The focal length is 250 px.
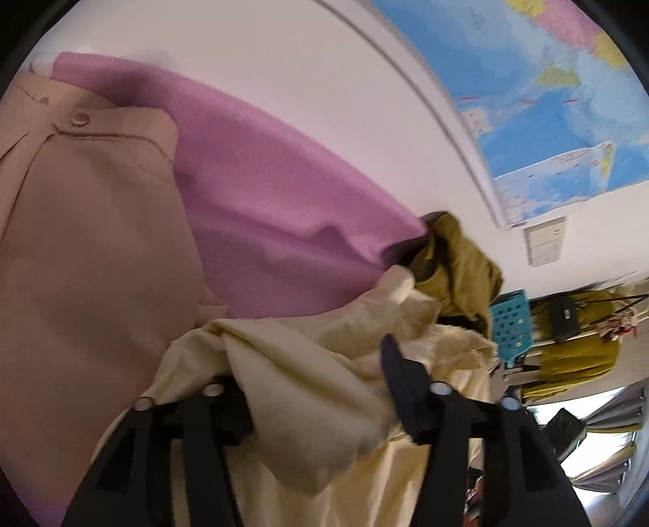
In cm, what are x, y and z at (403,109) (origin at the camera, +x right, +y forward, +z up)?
(6.4, 15.8, 13.1)

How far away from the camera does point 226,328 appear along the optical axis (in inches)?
3.43

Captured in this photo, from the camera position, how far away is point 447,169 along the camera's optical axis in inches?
8.75

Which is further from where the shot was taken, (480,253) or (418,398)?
(480,253)

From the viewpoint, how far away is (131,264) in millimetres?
83

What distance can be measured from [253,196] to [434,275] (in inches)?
9.73

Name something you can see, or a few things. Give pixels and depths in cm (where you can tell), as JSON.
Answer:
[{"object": "olive garment", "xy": [458, 264], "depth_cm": 30.9}, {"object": "cream garment", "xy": [325, 365], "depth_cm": 9.1}, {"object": "map", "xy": [568, 101]}, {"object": "pink bed cover", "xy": [276, 211], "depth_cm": 22.6}, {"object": "teal basket", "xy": [507, 324], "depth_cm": 73.7}, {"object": "folded tan garment", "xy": [89, 227]}]

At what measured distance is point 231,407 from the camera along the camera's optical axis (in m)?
0.073

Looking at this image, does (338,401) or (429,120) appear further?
(429,120)

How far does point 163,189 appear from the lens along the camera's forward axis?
0.105 meters

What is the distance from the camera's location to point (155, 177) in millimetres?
103

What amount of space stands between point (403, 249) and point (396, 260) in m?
0.025

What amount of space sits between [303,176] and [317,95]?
0.076 m

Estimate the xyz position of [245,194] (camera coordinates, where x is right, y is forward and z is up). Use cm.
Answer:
(-6.8, 20.1, 6.9)

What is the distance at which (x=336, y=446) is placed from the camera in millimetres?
70

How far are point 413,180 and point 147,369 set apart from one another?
0.916ft

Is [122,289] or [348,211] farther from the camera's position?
[348,211]

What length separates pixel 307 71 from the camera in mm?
128
